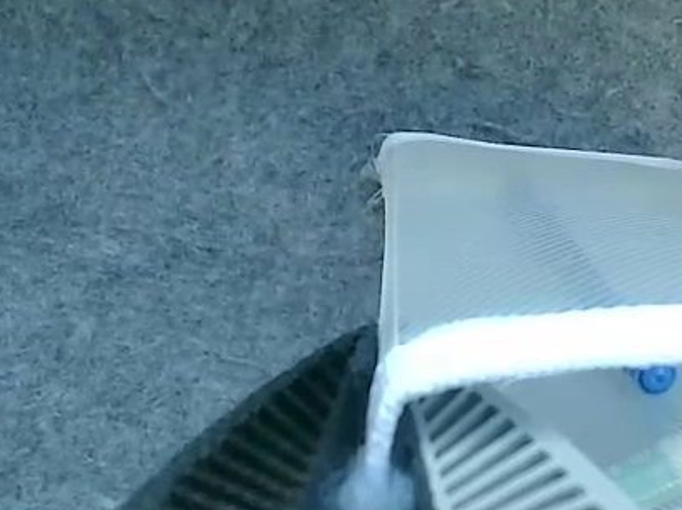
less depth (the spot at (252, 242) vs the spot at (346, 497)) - the spot at (346, 497)
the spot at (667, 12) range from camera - 29.8cm
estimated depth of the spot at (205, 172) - 30.6cm
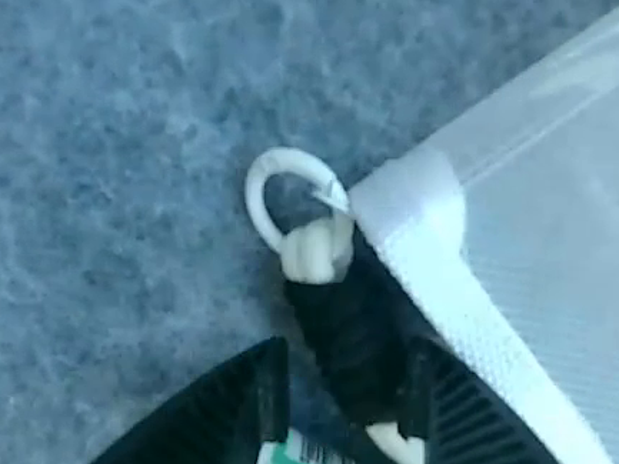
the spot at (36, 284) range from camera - 12.8cm
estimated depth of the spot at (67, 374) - 13.3cm
